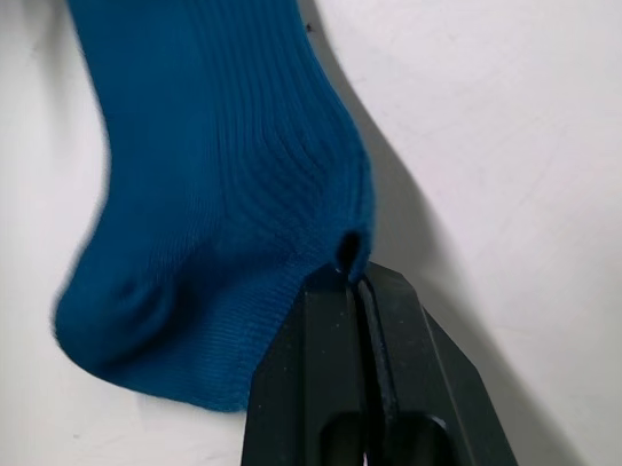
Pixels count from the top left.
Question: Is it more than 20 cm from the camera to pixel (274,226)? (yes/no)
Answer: No.

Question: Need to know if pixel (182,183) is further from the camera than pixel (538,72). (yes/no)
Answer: Yes.

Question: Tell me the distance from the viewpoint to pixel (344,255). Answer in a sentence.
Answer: The depth of pixel (344,255) is 9.5 cm.

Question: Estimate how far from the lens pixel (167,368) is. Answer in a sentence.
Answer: The distance between the lens and pixel (167,368) is 11.6 cm.

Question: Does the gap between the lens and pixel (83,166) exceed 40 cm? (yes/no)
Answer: No.

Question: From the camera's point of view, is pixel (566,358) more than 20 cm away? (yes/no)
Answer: No.

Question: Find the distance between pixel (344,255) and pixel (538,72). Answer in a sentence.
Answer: Pixel (344,255) and pixel (538,72) sit about 6.5 cm from each other.

